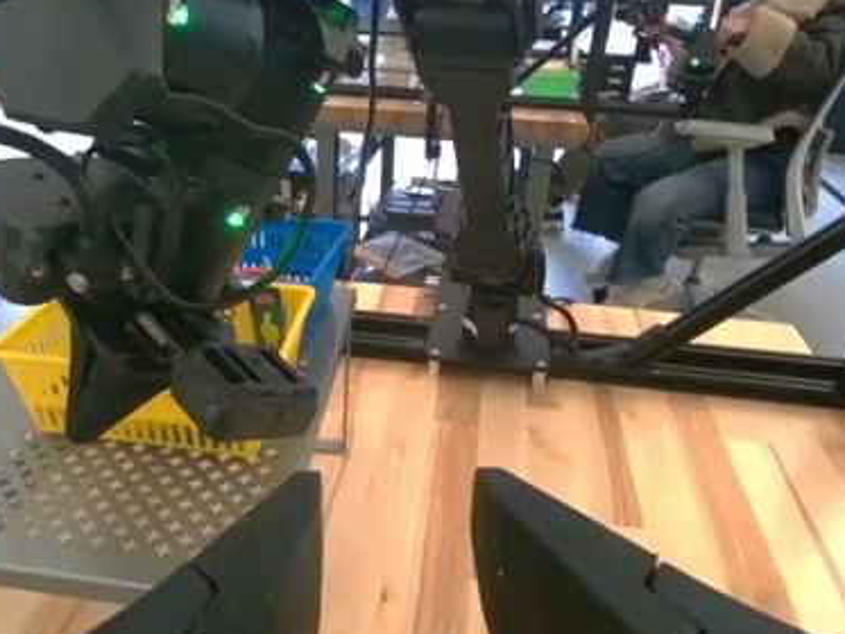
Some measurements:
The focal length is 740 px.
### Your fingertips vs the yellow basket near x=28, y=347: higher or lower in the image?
lower

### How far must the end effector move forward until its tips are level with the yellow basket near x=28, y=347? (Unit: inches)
approx. 11.1 inches

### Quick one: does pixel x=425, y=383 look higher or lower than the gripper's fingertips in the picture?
higher

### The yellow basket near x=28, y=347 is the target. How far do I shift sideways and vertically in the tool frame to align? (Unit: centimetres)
18.0 centimetres left and 6.7 centimetres down

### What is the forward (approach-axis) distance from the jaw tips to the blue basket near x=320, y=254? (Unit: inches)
approx. 16.6 inches

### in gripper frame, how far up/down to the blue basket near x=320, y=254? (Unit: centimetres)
4.3 centimetres down

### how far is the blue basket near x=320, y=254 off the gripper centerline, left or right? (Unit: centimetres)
2.4 centimetres left

